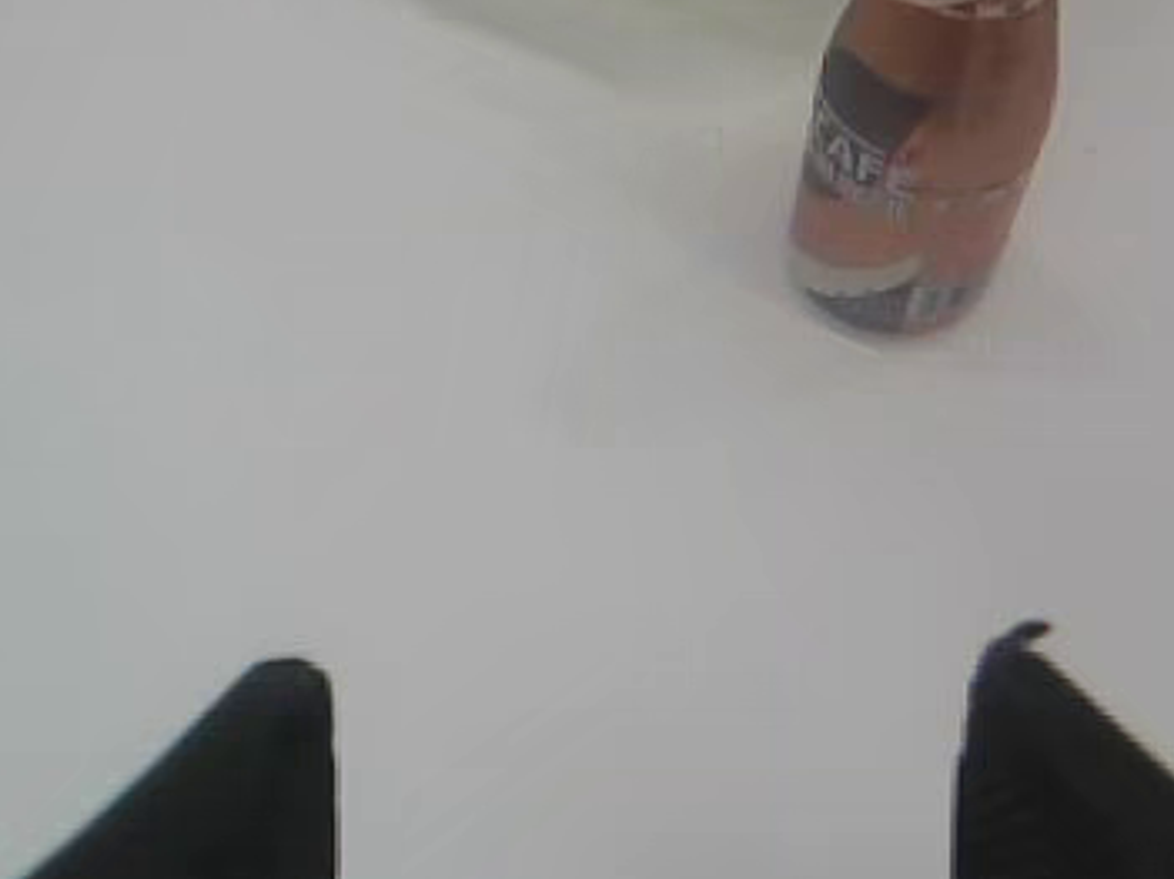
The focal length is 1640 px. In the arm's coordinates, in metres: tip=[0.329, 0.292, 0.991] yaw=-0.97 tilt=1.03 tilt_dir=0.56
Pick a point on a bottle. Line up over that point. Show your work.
Bottle: at (931, 111)
Where the gripper would land: below the image
Offset right in the image ≈ 0.081 m
Offset up in the image ≈ 0.233 m
Image right, in the arm's axes = (cos(yaw), sin(yaw)) = (cos(-0.97), sin(-0.97)) = (0.565, -0.825)
Image up, in the arm's axes = (-sin(yaw), cos(yaw)) = (0.825, 0.565)
Move = offset right × image right + offset up × image up = 0.081 × (0.565, -0.825) + 0.233 × (0.825, 0.565) = (0.238, 0.065) m
New position = tip + move = (0.329, 0.292) + (0.238, 0.065) = (0.567, 0.357) m
Length of the move = √(0.238² + 0.065²) = 0.247 m
Lined up before the move (within 0.02 m)? 0.247 ≥ 0.02, so no
